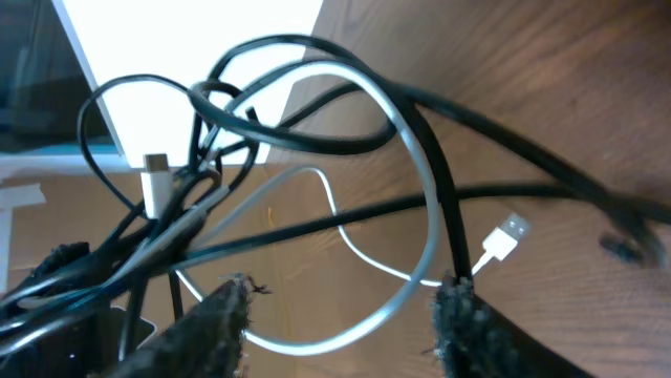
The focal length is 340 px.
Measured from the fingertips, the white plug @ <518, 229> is 18.5 centimetres away.
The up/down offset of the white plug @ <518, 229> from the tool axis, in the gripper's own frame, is 5.0 centimetres down.
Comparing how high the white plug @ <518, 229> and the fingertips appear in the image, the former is higher.
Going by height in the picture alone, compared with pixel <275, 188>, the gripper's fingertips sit lower.
